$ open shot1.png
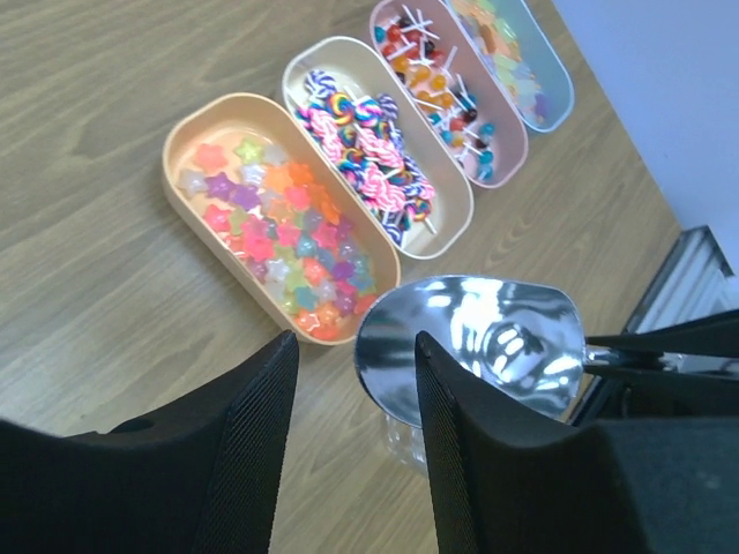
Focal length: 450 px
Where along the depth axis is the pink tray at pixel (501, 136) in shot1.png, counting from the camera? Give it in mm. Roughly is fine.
The pink tray at pixel (501, 136) in shot1.png is at a depth of 458 mm.

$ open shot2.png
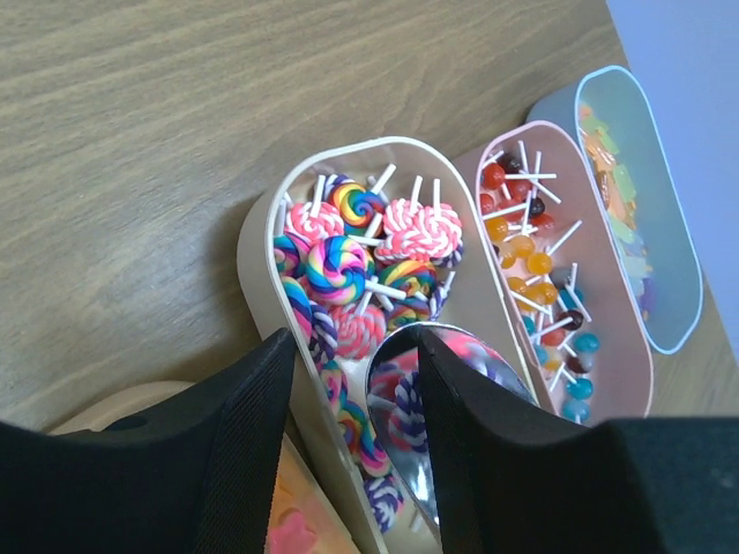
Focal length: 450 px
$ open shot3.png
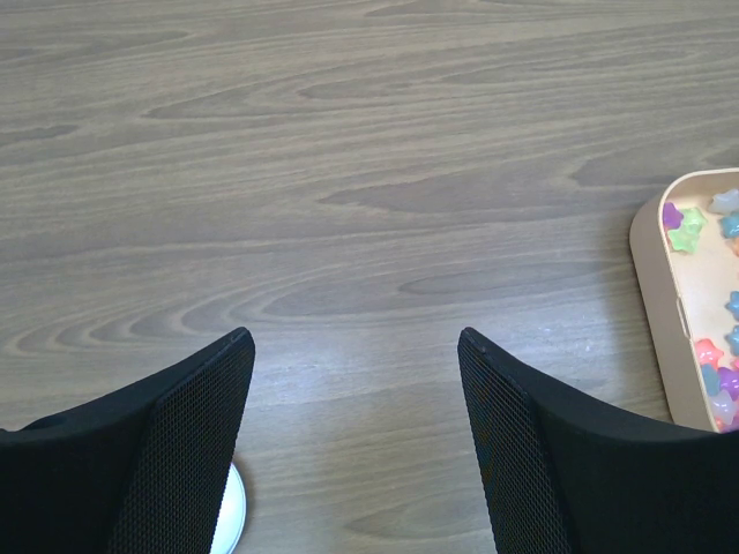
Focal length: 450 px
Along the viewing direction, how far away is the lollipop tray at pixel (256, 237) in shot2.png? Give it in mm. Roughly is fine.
The camera sees the lollipop tray at pixel (256, 237) in shot2.png at a depth of 159 mm.

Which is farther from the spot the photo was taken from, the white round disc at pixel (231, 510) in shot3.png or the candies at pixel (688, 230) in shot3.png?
Between the white round disc at pixel (231, 510) in shot3.png and the candies at pixel (688, 230) in shot3.png, the one lying at greater depth is the candies.

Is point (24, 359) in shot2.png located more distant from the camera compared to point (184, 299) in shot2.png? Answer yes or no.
No.

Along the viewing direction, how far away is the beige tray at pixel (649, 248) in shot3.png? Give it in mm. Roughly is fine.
From the lens, the beige tray at pixel (649, 248) in shot3.png is about 295 mm away.

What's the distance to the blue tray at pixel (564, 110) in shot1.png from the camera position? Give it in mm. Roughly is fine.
From the lens, the blue tray at pixel (564, 110) in shot1.png is about 482 mm away.

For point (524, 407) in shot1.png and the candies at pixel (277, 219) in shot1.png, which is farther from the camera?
In terms of distance to the camera, between point (524, 407) in shot1.png and the candies at pixel (277, 219) in shot1.png the larger belongs to the candies at pixel (277, 219) in shot1.png.

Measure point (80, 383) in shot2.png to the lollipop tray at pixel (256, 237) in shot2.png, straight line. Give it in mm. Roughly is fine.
Measured point to point, point (80, 383) in shot2.png and the lollipop tray at pixel (256, 237) in shot2.png are 77 mm apart.

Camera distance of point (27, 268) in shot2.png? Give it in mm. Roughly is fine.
Seen from the camera, point (27, 268) in shot2.png lies at a depth of 145 mm.

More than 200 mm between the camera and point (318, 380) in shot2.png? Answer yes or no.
No.

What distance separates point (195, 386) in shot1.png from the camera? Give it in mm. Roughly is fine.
Seen from the camera, point (195, 386) in shot1.png lies at a depth of 317 mm.

